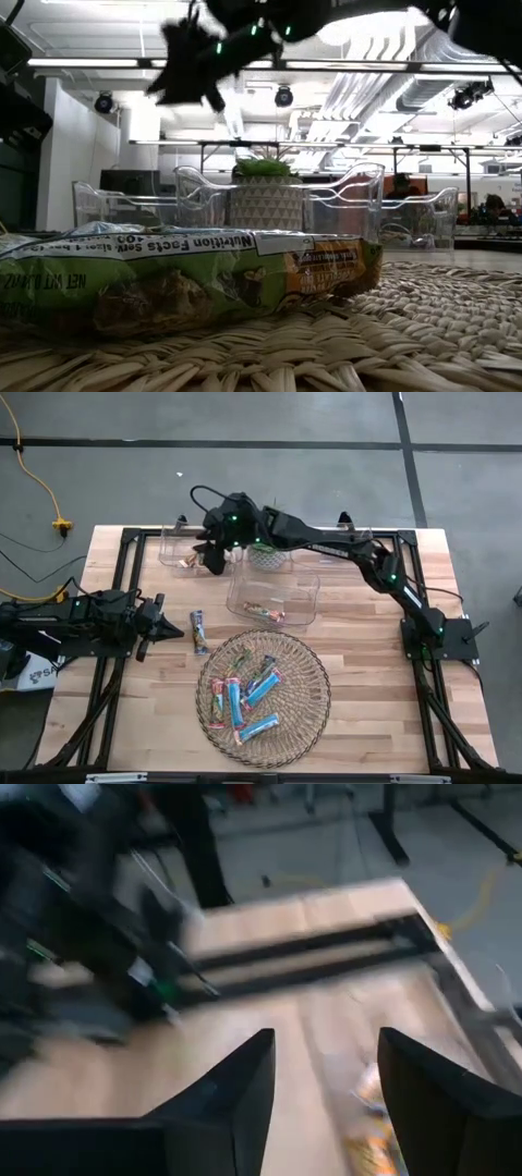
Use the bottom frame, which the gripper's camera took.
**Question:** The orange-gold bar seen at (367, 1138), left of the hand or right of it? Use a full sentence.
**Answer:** To bring the tool in line with the orange-gold bar seen at (367, 1138), nudge it right.

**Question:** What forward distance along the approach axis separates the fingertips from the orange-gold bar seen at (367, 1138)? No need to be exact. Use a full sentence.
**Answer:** The gripper's remaining advance to be level with the orange-gold bar seen at (367, 1138) is 14 cm.

